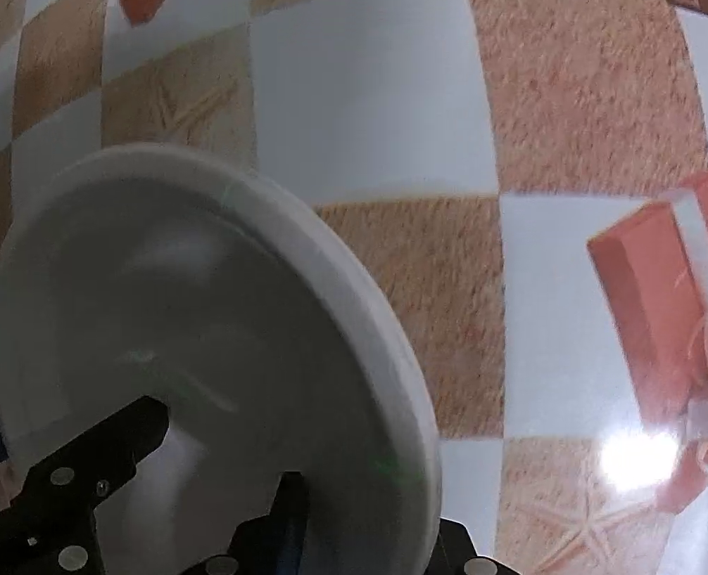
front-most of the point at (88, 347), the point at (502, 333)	the point at (88, 347)
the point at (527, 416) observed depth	6.3 inches
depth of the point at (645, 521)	5.9 inches
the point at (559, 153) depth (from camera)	5.8 inches
